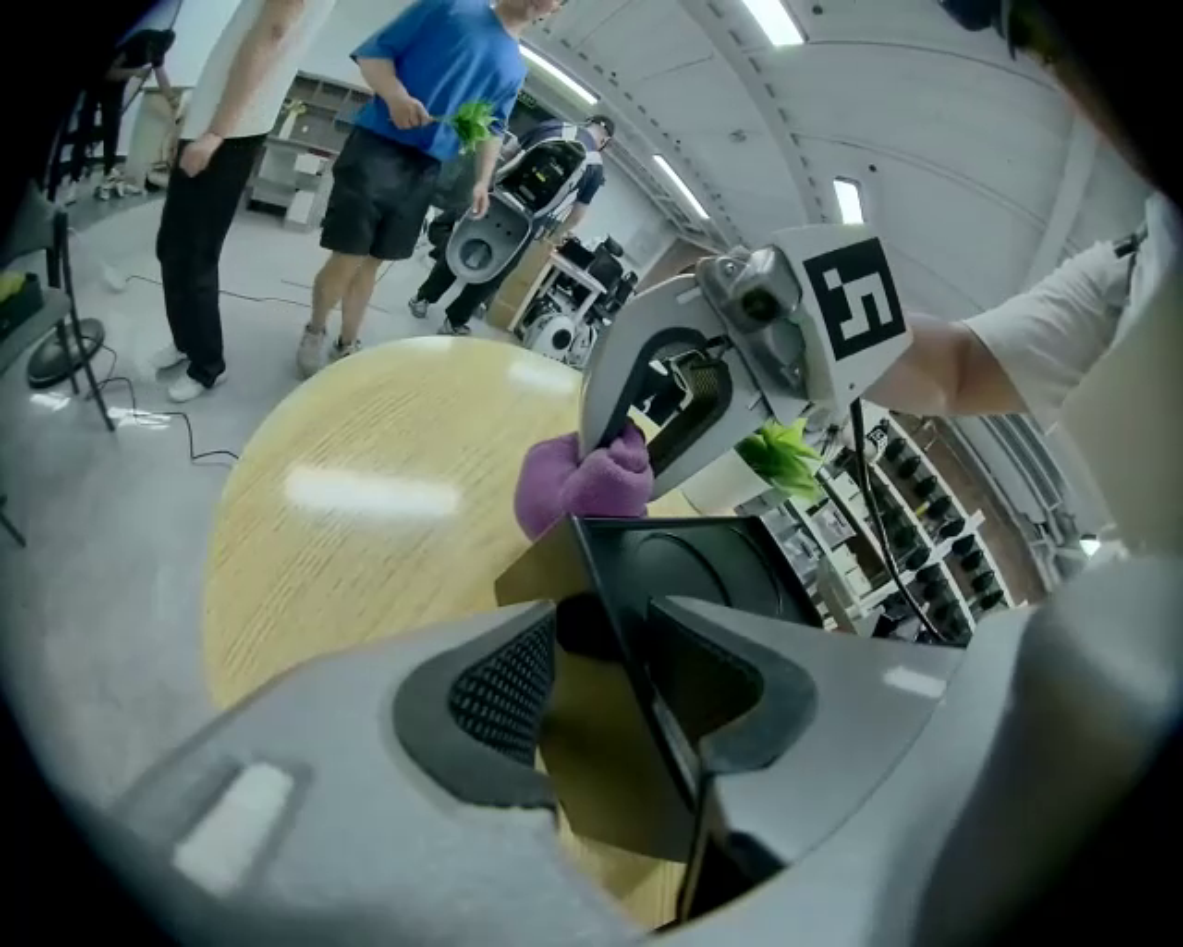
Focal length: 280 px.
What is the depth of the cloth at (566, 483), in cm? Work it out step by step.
Physical size ≈ 7.4 cm
Opposite edges: (514, 495), (649, 466)
Apparent size = √((649 − 514)² + (495 − 466)²) = 138 px
Depth = focal length × physical size / apparent size = 280 × 7.4 / 138 = 15.0 cm
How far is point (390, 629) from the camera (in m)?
0.111
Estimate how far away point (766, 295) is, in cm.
11.0
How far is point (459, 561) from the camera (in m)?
0.159
